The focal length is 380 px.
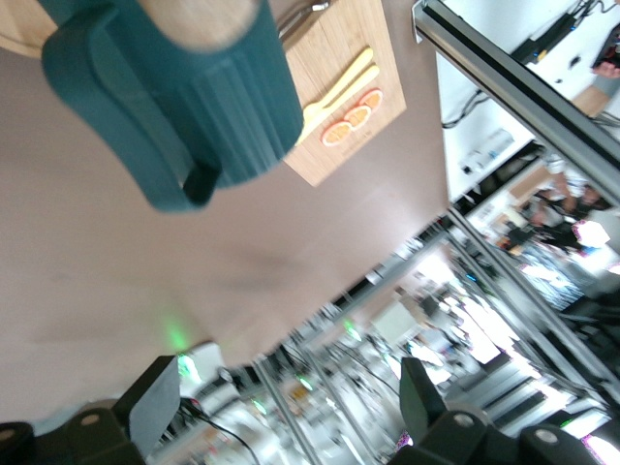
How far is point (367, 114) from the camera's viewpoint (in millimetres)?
662

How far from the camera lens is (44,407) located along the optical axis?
0.87 meters

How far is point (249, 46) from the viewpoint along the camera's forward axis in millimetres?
166

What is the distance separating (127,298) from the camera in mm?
716

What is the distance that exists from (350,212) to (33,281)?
729 millimetres

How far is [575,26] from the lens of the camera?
907 millimetres

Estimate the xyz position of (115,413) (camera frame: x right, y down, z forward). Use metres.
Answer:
(-0.060, 0.053, 0.113)

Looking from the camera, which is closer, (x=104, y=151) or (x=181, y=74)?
(x=181, y=74)

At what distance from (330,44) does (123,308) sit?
611 millimetres

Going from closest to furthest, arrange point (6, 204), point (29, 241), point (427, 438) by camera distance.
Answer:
point (427, 438) < point (6, 204) < point (29, 241)

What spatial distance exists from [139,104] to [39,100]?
0.26m

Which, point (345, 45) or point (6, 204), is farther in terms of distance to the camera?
point (345, 45)

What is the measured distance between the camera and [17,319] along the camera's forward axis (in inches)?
22.66

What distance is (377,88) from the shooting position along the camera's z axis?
627 mm

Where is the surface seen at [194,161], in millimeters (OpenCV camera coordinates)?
(-64, -41, 202)

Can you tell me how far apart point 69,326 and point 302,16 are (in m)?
0.65

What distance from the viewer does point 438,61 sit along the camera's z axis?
0.70m
